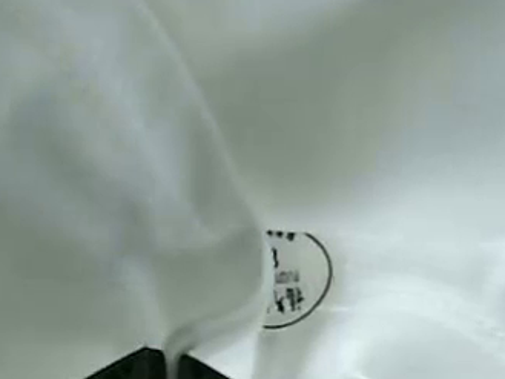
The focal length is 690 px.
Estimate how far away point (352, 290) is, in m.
0.154
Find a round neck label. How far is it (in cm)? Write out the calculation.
Location: (297, 280)
Endpoints: (274, 280), (331, 280)
Size in the image = 331 − 274 = 57 px
Actual size ≈ 1.3 cm
Depth = focal length × actual size ÷ size in the image = 690 × 1.3 ÷ 57 = 15.7 cm
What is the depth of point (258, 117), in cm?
13.8
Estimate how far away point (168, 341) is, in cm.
15.1
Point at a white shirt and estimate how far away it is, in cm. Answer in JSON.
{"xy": [2, 140], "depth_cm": 13.9}
